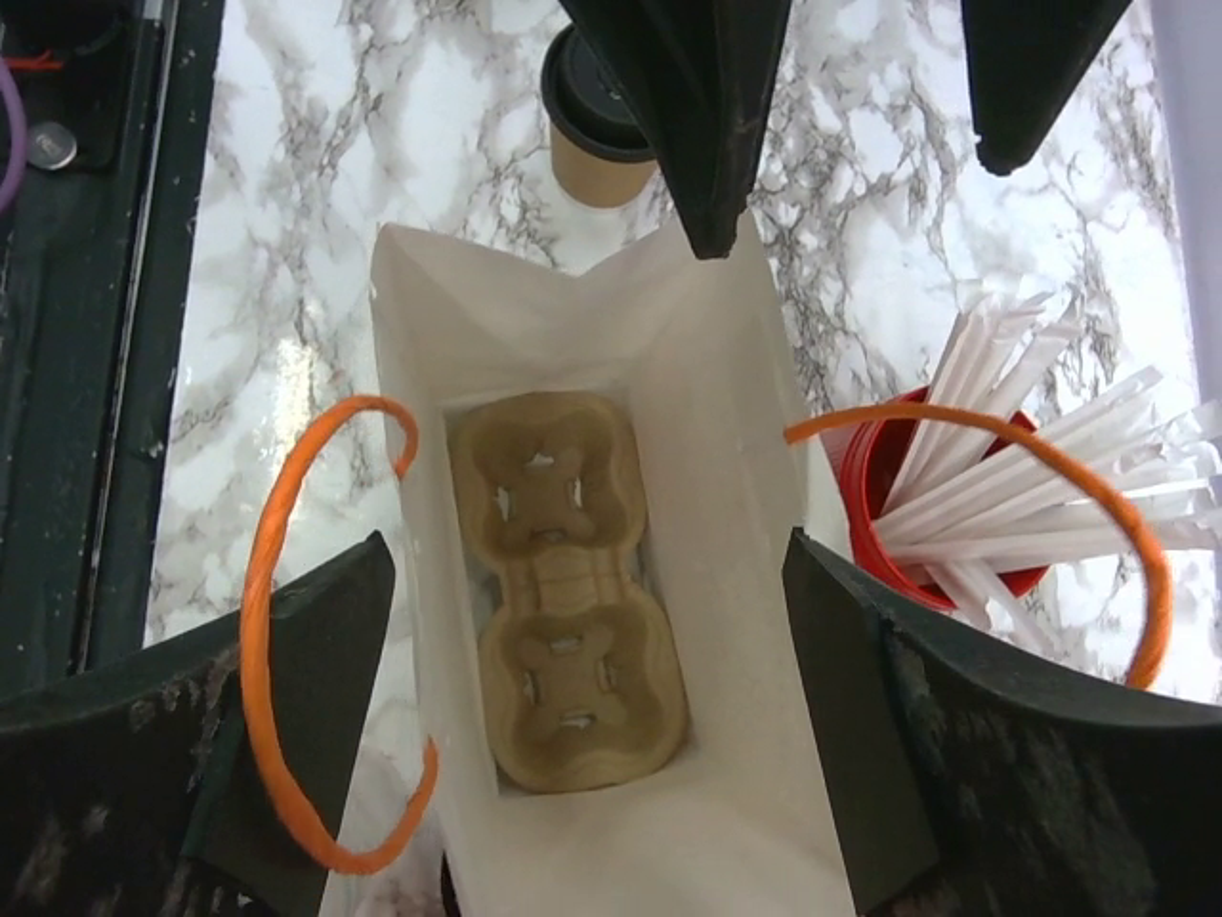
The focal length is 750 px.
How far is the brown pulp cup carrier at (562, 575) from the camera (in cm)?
39.3
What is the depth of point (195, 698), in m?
0.081
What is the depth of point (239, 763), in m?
0.091
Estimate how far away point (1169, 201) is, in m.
0.582
